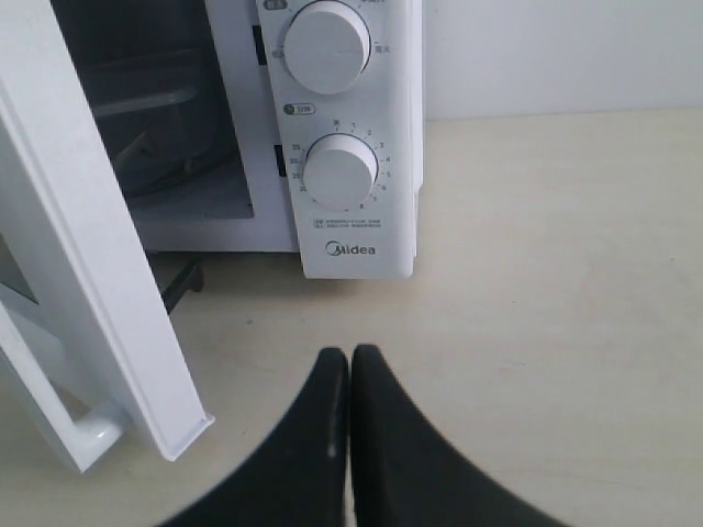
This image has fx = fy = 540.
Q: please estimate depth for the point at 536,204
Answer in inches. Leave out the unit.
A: 19.3
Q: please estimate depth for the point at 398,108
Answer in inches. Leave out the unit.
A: 12.5
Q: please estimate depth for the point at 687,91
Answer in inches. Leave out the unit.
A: 23.9
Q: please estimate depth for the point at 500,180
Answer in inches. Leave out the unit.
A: 21.0
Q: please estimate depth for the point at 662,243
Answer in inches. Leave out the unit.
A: 16.9
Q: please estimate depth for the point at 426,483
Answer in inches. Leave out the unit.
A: 2.6
